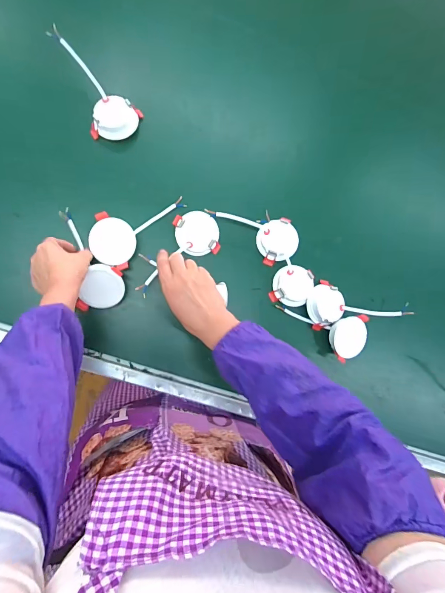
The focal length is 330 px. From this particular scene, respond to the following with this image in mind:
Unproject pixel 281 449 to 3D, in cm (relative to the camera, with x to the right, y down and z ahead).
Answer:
(7.0, 18.0, 39.3)

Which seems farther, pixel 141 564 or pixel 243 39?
pixel 243 39

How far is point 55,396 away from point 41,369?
0.03 metres

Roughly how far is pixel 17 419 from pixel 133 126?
473 mm

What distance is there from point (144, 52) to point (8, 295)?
637 millimetres

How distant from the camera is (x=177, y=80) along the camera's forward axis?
823mm

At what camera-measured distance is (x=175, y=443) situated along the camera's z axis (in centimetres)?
42.2

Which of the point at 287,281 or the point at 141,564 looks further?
the point at 287,281

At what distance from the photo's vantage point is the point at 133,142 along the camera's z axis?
59.3cm

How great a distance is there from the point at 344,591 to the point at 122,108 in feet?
2.14

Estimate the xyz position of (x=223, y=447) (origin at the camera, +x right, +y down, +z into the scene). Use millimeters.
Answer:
(1, 194, 429)

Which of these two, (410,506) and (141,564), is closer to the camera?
(141,564)

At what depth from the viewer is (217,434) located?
1.624ft

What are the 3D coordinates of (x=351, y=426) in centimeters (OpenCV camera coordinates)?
(12.7, 12.8, 32.9)

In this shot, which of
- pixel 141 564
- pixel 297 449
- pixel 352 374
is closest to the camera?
pixel 141 564

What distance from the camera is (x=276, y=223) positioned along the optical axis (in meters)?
0.59

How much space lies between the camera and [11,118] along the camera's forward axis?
0.69m

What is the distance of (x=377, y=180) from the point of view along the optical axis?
39.68 inches

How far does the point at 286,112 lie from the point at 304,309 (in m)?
0.57

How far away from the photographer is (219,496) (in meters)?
0.30

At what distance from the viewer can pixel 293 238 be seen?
0.58 meters

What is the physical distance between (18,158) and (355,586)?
34.11 inches

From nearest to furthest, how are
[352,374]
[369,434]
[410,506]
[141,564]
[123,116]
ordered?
[141,564]
[410,506]
[369,434]
[123,116]
[352,374]
